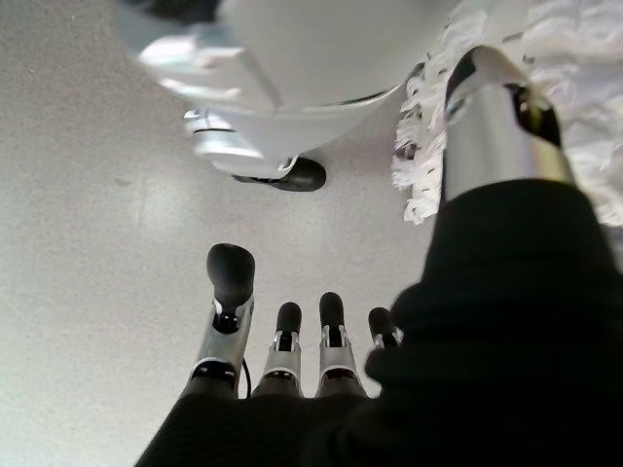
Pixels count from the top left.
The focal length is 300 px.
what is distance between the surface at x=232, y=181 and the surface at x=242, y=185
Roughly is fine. 20 millimeters.
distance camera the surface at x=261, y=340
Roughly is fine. 592 millimeters.
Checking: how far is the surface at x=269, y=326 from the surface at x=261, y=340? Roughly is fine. 31 millimeters.
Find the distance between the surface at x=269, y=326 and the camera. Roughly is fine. 592 millimeters.
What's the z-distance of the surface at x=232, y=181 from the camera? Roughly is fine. 552 millimeters.
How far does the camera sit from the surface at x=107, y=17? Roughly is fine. 486 millimeters.
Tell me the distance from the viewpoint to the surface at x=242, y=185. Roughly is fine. 556 millimeters.
